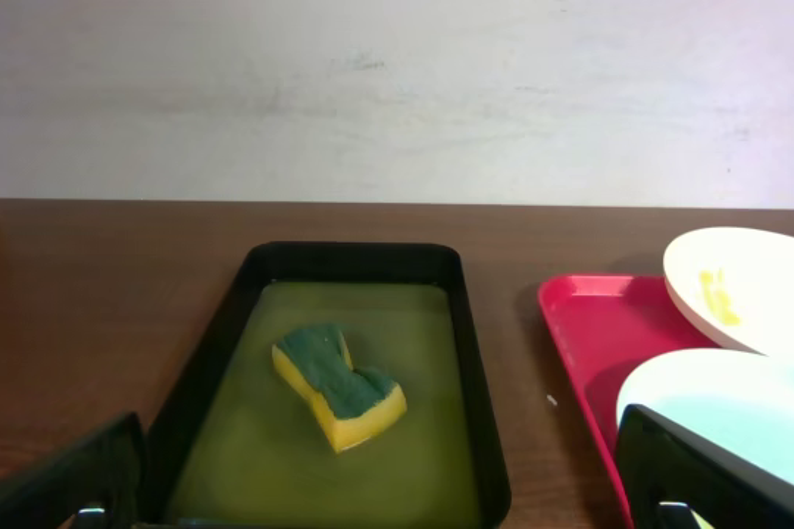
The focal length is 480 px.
fingertips to the white plate seen at (768, 409) under 200mm? Write 1 for yes and 0 for no.
0

Along the tool's pointing axis, how far past the tip is the sponge?
157mm.

Along the approach direction, how far must the gripper still advance to reach the red tray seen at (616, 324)?
267mm.

How far should you strafe to line up with the red tray?
Right 194mm.

Would the tool's pointing direction hit within 50mm of the sponge? Write 1 for yes and 0 for no.
0

